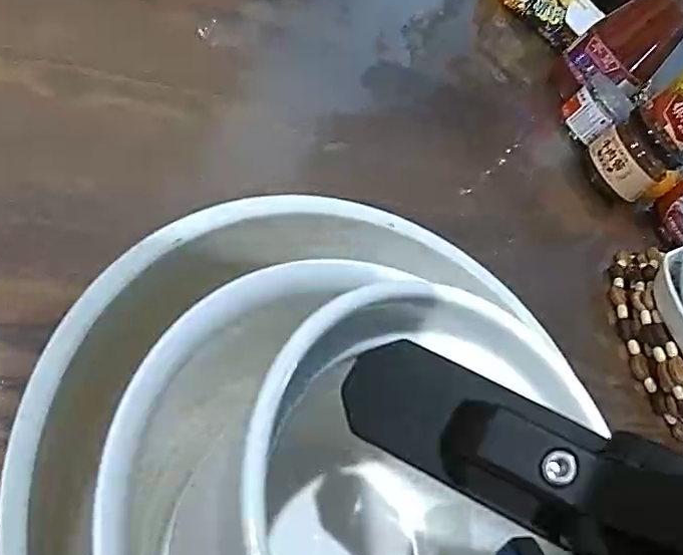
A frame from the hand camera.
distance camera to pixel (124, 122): 230 mm
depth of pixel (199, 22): 297 mm
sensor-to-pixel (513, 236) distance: 344 mm
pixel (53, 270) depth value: 180 mm
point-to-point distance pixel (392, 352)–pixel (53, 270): 130 mm
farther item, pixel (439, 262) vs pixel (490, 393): pixel (439, 262)
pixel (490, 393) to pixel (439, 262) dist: 51 mm
